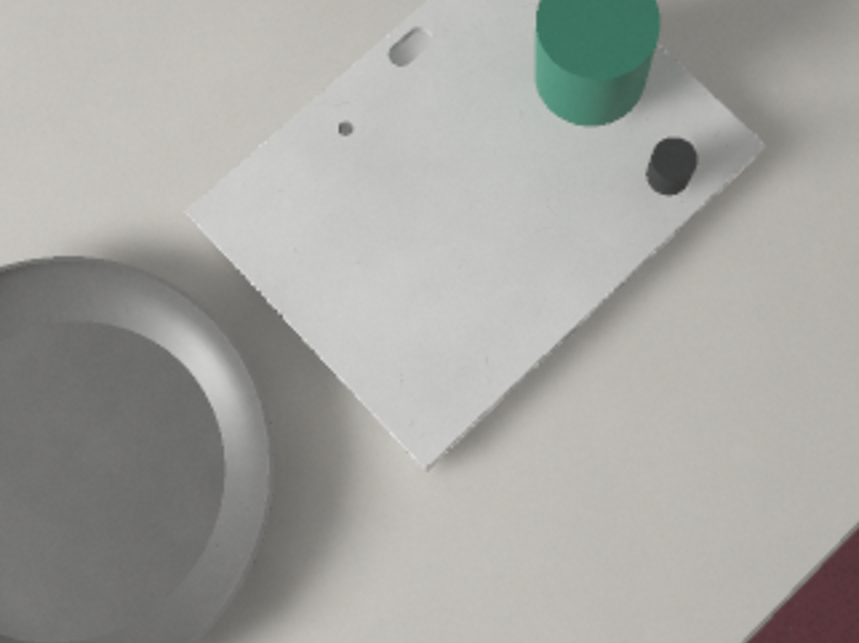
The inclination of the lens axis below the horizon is 79°.
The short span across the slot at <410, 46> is 0.011 m.
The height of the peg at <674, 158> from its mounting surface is 0.020 m.
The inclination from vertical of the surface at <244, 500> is 60°.
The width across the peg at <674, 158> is 0.018 m.
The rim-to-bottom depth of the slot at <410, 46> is 0.005 m.
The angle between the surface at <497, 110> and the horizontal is 0°.
